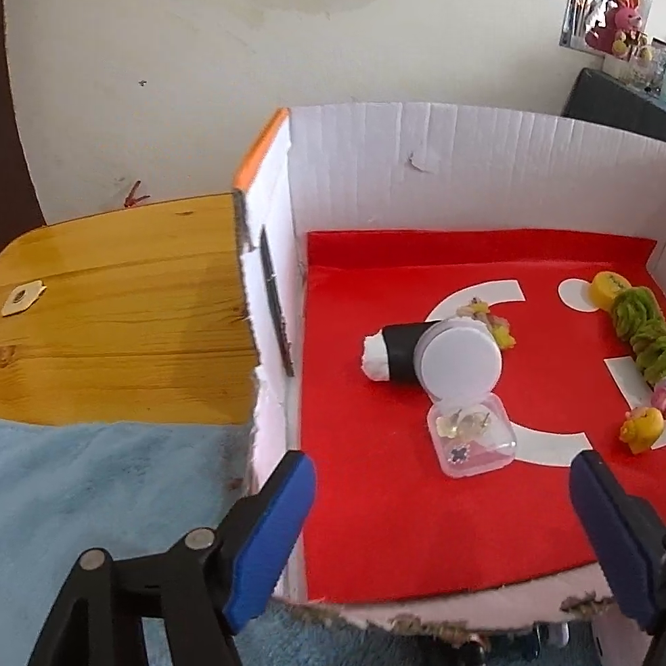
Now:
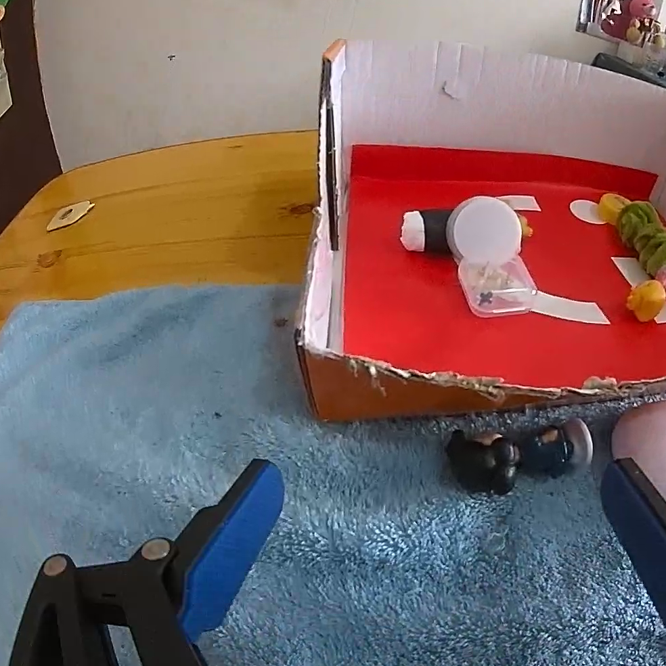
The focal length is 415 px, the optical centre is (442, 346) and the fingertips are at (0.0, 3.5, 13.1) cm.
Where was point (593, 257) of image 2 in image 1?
[584, 363]
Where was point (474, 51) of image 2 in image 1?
[446, 112]
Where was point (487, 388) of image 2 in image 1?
[451, 631]
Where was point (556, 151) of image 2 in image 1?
[542, 223]
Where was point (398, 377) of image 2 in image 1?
[355, 627]
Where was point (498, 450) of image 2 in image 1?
[467, 653]
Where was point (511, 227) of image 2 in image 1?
[487, 357]
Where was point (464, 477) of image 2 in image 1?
out of view
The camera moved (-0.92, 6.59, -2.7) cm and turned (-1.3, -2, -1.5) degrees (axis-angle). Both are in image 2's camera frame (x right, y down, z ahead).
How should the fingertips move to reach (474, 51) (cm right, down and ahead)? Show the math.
Match in image 1: (446, 112)
Lens distortion: too large to triangulate
Depth by eye ≈ 23.2 cm
Right of the camera ≈ 2.2 cm
Down from the camera ≈ -20.2 cm
Offset = (right, down, depth) - fingertips = (2.2, -20.2, 23.2) - (0.0, 3.5, 13.1) = (2.2, -23.7, 10.1) cm
Between the fingers? no
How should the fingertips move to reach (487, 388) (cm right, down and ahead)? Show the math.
Match in image 1: (451, 631)
Lens distortion: too large to triangulate
Depth by eye ≈ 12.6 cm
Right of the camera = (x - centre x) · depth / focal length = (487 - 442) · 12.6 / 415 = 1.4 cm
Down from the camera = (y - centre y) · depth / focal length = (388 - 346) · 12.6 / 415 = 1.3 cm
Offset = (right, down, depth) - fingertips = (1.4, 1.3, 12.6) - (0.0, 3.5, 13.1) = (1.4, -2.2, -0.5) cm
Between the fingers? no
